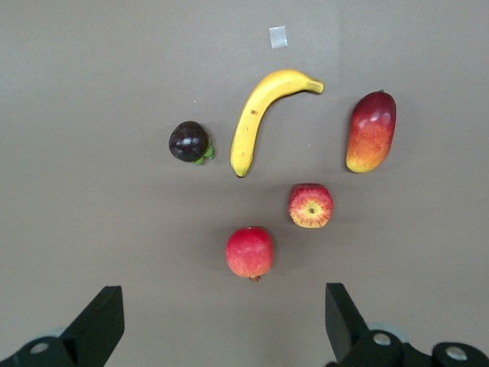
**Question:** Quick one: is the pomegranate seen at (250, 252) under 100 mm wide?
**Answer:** yes

